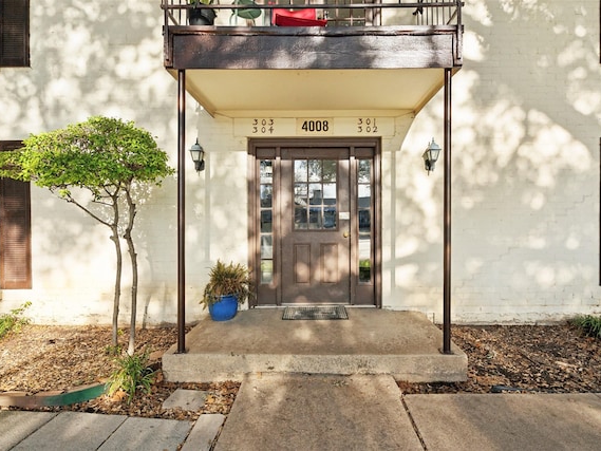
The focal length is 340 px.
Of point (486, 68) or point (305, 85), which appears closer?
point (305, 85)

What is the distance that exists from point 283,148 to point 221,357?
2.71 meters

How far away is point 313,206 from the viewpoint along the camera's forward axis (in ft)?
15.2

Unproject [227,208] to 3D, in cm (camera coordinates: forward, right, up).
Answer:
(452, -94, 22)

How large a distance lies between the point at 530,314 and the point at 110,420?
4.78 metres

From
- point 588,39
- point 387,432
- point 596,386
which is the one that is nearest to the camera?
point 387,432

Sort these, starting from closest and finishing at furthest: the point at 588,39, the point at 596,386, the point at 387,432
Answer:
1. the point at 387,432
2. the point at 596,386
3. the point at 588,39

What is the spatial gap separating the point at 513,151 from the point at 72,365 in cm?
554

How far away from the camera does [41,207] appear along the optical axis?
4560 mm

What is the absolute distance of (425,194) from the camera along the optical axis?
4.43m

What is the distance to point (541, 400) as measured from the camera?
2667 mm

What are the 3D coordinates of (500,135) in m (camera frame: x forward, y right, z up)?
(4.37, 2.58, 1.16)

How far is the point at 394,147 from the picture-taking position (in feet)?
14.6

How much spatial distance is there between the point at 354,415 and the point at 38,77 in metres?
5.40

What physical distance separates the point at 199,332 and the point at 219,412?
1126 millimetres

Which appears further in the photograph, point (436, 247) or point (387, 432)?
point (436, 247)

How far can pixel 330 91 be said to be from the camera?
3.74 m

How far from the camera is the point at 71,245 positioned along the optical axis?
4564 mm

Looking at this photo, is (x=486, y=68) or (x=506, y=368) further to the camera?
(x=486, y=68)

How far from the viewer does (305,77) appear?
3.41 metres

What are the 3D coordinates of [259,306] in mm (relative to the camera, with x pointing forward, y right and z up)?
(4561, -538, -1071)

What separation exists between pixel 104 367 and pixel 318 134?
3.46 meters

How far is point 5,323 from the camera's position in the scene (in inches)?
169
